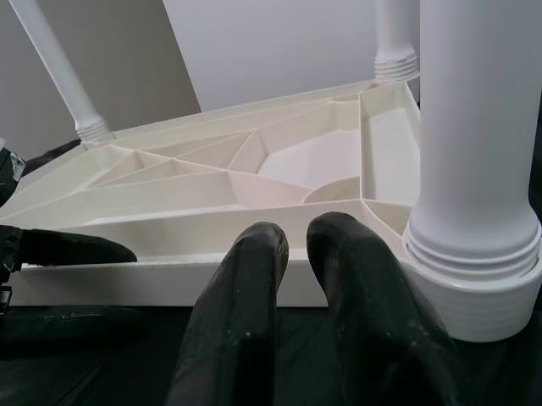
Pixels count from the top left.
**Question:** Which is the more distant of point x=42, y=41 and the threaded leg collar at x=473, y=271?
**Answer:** point x=42, y=41

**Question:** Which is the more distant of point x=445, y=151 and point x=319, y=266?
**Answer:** point x=445, y=151

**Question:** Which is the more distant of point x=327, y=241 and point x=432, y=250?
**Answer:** point x=432, y=250

